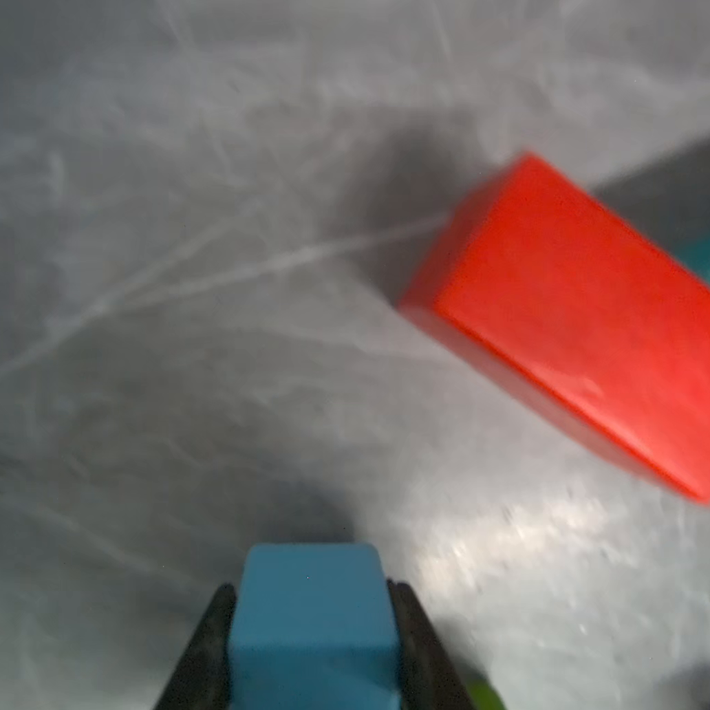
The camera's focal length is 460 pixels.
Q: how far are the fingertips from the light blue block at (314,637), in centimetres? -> 2.4 cm
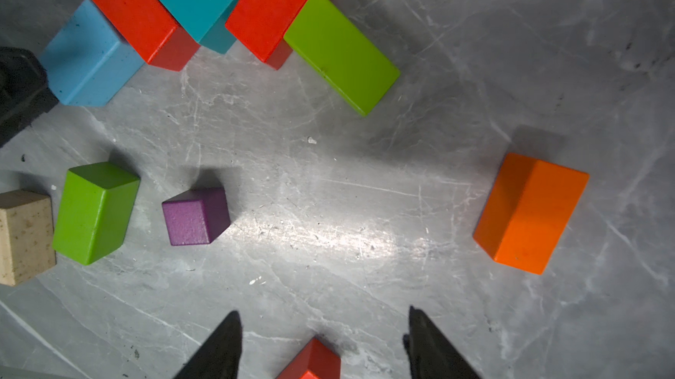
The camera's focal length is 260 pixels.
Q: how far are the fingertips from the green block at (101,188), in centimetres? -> 16.8 cm
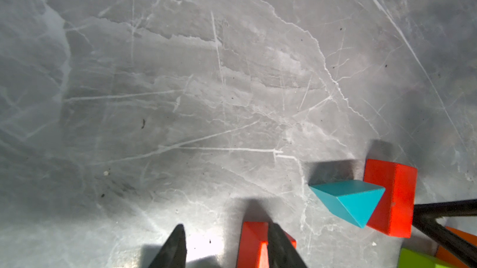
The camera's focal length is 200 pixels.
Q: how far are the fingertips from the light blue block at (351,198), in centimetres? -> 10.9 cm
